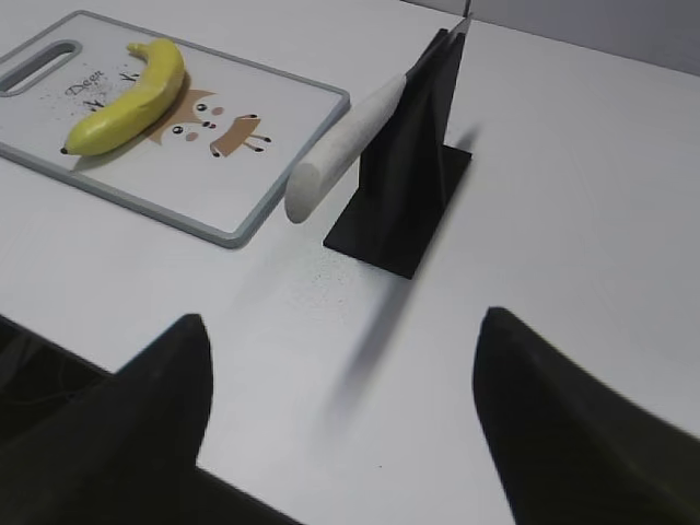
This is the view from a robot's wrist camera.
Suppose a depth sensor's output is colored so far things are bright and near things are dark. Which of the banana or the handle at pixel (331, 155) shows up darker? the handle
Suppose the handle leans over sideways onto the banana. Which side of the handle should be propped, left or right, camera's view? left
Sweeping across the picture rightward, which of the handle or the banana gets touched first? the banana
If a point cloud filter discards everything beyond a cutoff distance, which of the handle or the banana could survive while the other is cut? the handle
